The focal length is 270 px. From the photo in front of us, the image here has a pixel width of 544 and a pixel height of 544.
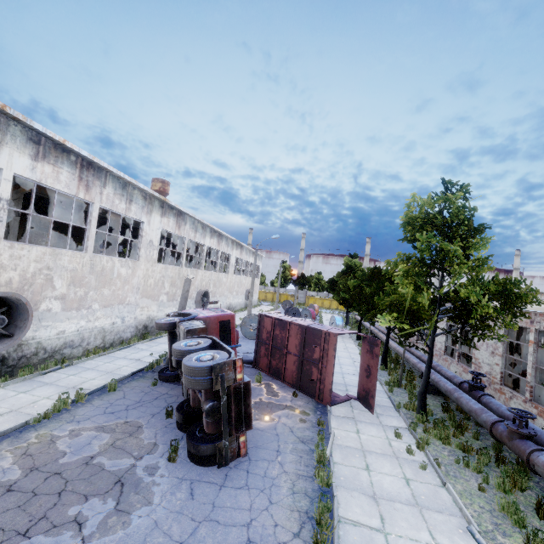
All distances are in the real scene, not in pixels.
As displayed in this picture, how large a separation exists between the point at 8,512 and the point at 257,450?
17.9 ft

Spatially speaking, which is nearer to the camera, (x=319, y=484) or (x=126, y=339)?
(x=319, y=484)

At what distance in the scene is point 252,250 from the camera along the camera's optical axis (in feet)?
148

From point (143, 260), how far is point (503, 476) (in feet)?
64.3

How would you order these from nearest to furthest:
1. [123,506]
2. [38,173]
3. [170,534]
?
[170,534], [123,506], [38,173]

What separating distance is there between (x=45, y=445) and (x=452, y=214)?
1521 centimetres

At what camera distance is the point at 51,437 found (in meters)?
7.59

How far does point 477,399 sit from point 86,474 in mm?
13984

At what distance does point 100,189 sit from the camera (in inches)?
564

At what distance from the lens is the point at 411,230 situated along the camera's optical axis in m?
12.8

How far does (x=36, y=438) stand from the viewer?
7492 millimetres

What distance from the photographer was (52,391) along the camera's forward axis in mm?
10203

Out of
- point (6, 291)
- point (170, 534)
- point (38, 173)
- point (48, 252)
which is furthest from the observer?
point (48, 252)

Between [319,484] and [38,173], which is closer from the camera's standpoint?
[319,484]

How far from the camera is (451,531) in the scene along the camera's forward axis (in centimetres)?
597

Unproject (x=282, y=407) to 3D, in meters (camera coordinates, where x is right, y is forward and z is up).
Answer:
(0.43, 11.02, -5.49)

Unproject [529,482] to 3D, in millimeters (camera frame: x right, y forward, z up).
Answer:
(7559, 7996, -6184)

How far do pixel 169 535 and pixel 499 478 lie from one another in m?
8.57

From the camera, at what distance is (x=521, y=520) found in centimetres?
627

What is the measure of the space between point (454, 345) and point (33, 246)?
3824 cm

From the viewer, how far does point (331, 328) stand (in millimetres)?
12992

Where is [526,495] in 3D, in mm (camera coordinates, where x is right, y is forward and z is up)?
(6954, 7430, -6095)

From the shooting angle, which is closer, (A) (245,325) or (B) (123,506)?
(B) (123,506)
